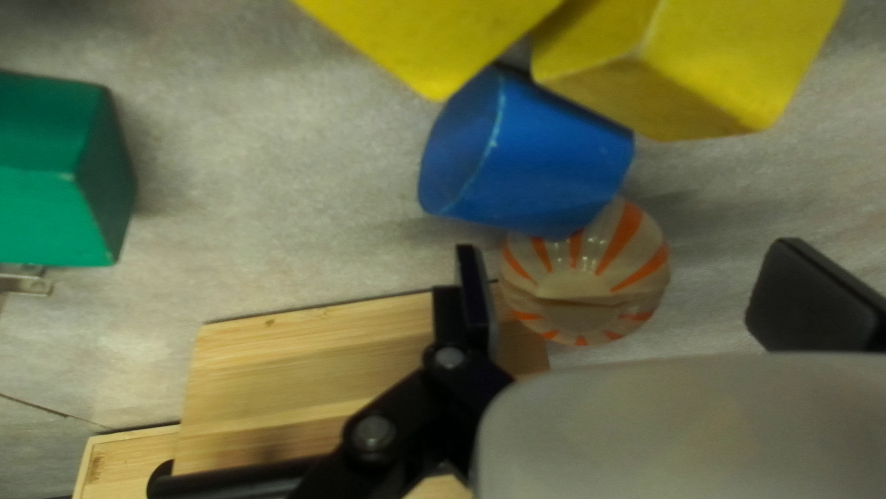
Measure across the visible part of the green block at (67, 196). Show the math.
Physical size: about 4.8 cm
Opposite edges: (67, 80), (67, 265)
Size in the image = 265 - 80 = 185 px
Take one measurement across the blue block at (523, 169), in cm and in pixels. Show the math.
Physical size: about 4.9 cm
Opposite edges: (435, 123), (600, 209)
Size in the image = sqrt((600 - 435)^2 + (209 - 123)^2) = 186 px
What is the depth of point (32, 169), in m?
0.101
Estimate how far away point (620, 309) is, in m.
0.154
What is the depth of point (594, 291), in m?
0.151
